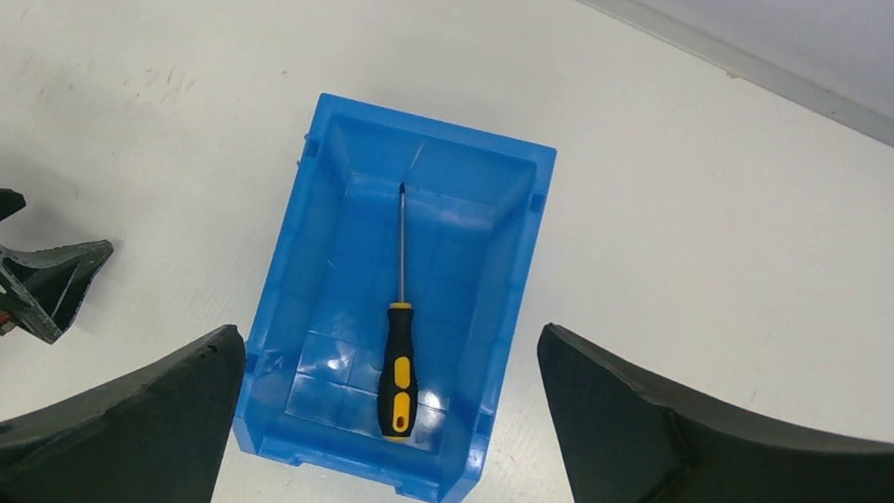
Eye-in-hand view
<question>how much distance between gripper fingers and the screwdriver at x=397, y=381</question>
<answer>234 millimeters</answer>
